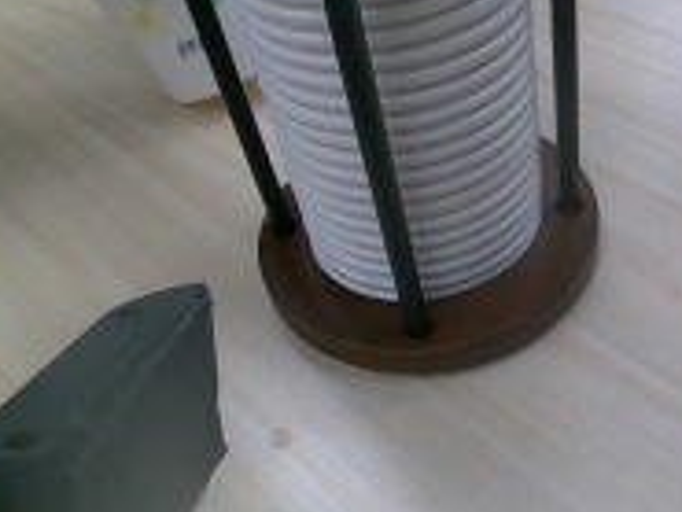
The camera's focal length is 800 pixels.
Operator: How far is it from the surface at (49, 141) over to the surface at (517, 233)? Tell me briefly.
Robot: Somewhere around 21.3 cm.
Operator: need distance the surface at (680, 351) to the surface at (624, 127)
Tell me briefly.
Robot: Somewhere around 10.1 cm.
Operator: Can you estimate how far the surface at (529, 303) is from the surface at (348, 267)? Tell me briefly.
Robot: Estimated: 5.1 cm.
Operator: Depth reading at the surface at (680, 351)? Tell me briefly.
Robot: Close to 21.0 cm.
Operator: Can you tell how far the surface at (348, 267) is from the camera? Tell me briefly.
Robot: About 22.7 cm.
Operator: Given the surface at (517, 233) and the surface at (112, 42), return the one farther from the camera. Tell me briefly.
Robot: It's the surface at (112, 42).
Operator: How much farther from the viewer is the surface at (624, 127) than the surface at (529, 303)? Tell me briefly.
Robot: Something like 6.2 cm.
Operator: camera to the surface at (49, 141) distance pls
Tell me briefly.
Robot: The camera is 34.8 cm from the surface at (49, 141).
